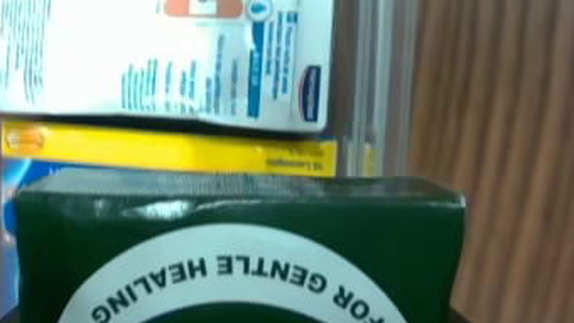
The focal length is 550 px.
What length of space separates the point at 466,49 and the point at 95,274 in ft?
0.541

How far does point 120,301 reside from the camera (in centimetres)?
6.8

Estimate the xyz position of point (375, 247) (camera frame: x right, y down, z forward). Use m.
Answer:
(0.011, 0.011, 0.071)

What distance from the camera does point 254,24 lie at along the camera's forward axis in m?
0.156

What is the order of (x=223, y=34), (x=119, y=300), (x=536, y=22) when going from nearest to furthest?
(x=119, y=300) < (x=223, y=34) < (x=536, y=22)

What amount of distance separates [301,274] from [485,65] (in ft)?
0.500

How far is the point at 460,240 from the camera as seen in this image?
0.241ft

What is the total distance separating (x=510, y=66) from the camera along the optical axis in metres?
0.197

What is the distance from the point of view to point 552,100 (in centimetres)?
19.7

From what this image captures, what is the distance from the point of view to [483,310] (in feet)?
0.675

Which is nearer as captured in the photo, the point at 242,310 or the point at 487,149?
the point at 242,310

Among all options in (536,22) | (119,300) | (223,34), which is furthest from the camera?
(536,22)

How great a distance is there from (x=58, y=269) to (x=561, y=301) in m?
0.187

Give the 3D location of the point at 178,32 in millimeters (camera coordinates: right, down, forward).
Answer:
(-32, -38, 159)

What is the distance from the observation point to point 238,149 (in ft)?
0.538

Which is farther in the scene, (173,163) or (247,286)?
(173,163)

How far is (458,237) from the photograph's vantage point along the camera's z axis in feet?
0.240

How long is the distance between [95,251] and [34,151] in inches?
4.66

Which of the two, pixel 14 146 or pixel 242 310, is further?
pixel 14 146

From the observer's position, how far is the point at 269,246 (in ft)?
0.226

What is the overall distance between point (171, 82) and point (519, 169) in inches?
4.92

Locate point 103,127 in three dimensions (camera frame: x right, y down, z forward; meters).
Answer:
(-0.058, -0.011, 0.168)

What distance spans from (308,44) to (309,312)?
99mm
